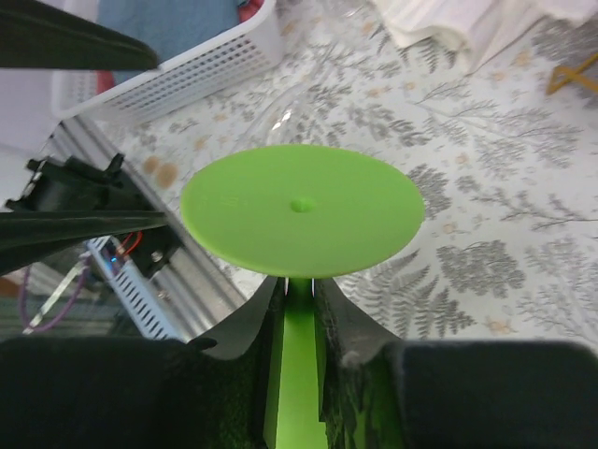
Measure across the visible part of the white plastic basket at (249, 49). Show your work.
Physical span ≈ 32.0 cm
Edge pixels: (53, 111), (280, 35)
Apparent span = √((280 - 53)² + (111 - 35)²) = 239 px
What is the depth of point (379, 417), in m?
0.04
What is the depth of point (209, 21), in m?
0.46
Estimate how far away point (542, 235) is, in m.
0.32
